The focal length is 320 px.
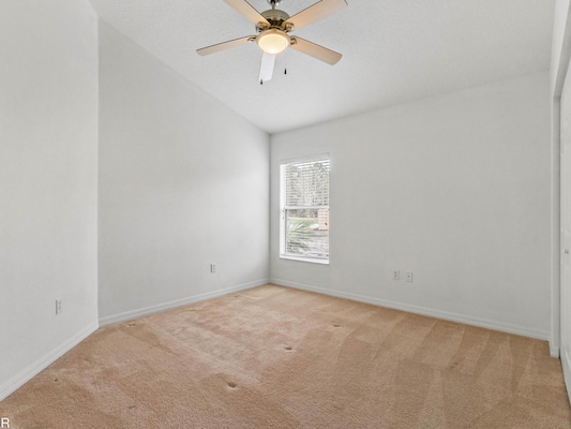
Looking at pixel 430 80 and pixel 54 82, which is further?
pixel 430 80

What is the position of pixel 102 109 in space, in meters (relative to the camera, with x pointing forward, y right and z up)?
(3.02, -1.81, 1.03)

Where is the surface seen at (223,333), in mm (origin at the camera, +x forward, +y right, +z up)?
(2964, -594, -1119)

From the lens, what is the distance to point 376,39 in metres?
2.74

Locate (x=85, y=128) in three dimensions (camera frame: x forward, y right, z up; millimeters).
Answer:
(2762, -1818, 781)

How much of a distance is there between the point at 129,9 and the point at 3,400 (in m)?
3.15

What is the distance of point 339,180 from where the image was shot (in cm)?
431

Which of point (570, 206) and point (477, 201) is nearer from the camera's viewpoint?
point (570, 206)

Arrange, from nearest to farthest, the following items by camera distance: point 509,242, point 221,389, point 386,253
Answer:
1. point 221,389
2. point 509,242
3. point 386,253

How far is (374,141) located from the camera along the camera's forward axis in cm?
398

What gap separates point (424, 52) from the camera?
2856 mm

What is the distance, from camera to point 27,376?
6.62ft

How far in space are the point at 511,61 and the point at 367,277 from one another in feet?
8.46

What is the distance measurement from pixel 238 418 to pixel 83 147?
2.52 meters

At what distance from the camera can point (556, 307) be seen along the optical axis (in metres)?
2.64

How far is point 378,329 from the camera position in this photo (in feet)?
10.3

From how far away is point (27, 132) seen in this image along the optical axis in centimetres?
205

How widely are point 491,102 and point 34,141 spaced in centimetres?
395

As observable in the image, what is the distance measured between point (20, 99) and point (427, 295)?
403cm

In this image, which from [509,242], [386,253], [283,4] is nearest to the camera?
[283,4]

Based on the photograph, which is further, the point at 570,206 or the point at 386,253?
the point at 386,253

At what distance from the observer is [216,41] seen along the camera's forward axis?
9.95ft

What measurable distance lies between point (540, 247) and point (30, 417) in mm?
4030
